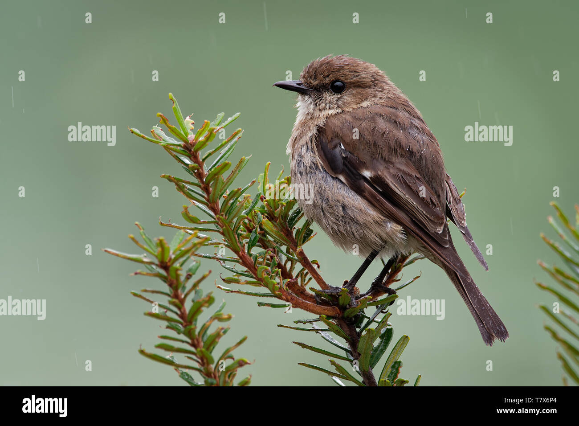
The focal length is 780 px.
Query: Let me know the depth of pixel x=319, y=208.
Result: 0.325 m
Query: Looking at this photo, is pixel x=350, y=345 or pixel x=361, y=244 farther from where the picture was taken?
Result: pixel x=361, y=244
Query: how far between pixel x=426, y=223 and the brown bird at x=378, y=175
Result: 0.030 m
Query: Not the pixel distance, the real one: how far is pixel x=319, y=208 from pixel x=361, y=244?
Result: 0.023 m
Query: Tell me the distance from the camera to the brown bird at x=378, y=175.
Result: 0.326 m
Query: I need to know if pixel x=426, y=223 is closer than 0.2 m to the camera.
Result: nope
